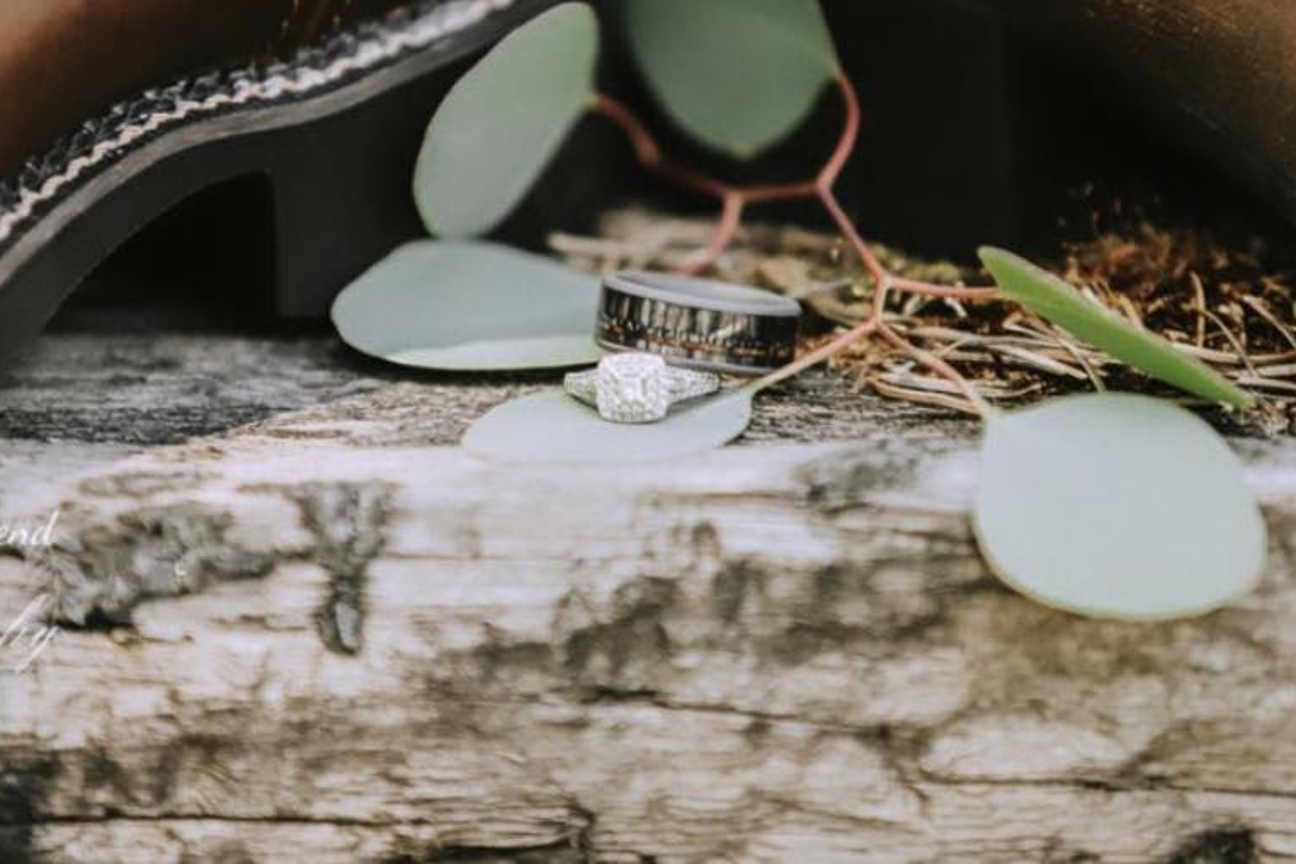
longest side of the black inlay wedding ring at pixel (698, 322) (centimeters): 2.2
camera range to the diamond engagement ring at pixel (636, 386) (centimeters): 25.2
the eucalyptus stem at pixel (841, 221) distance from lens (centimeters): 28.5
Distance (the diamond engagement ring at pixel (636, 386), the black inlay wedding ring at pixel (698, 322)) (centimeters): 1.3
the black inlay wedding ring at pixel (698, 322) depth (centimeters): 26.0
